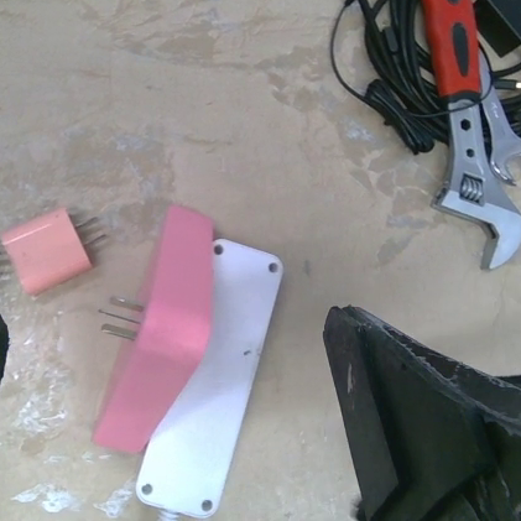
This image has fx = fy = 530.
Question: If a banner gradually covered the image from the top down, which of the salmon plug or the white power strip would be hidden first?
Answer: The salmon plug.

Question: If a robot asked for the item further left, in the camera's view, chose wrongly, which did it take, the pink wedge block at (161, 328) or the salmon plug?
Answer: The pink wedge block.

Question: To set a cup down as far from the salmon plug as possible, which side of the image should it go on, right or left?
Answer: Right.

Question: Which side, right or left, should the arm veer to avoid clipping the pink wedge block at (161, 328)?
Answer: Right.

